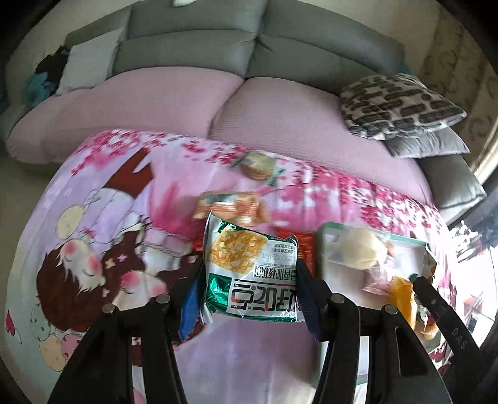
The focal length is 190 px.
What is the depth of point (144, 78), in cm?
54.3
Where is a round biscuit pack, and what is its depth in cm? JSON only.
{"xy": [258, 164], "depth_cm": 30.6}
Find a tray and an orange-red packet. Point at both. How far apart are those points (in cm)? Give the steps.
Tray: pixel (329, 230), depth: about 24.4 cm
Orange-red packet: pixel (230, 208), depth: about 23.3 cm
Gap across the image: about 13.6 cm
Depth gap = 24.4 - 23.3 = 1.1 cm
Straight-line distance = sqrt(gap across the image^2 + depth gap^2) = sqrt(13.6^2 + 1.1^2) = 13.6 cm
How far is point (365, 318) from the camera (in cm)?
6.3
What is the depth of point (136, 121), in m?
0.38
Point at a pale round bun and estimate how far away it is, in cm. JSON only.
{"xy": [361, 252], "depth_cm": 20.8}
